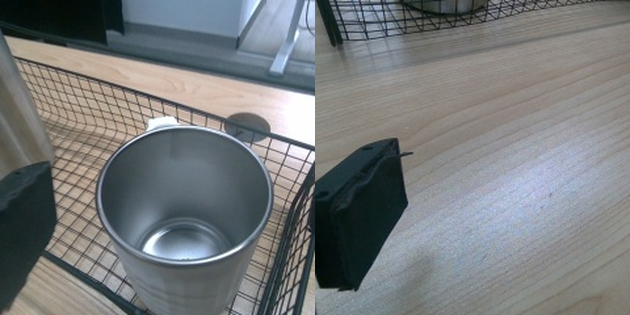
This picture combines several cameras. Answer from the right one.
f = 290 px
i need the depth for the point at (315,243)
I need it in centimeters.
From where the picture was taken, the point at (315,243) is about 7.1 centimeters away.
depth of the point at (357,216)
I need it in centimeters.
The depth of the point at (357,216) is 7.6 centimeters.
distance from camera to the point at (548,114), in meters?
The camera is separated from the point at (548,114) by 0.189 meters.
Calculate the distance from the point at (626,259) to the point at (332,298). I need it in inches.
Going straight from the point at (626,259) to the point at (332,298) covers 5.4 inches.
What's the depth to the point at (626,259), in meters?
The depth of the point at (626,259) is 0.137 meters.
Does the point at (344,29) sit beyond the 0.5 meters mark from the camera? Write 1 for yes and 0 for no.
0
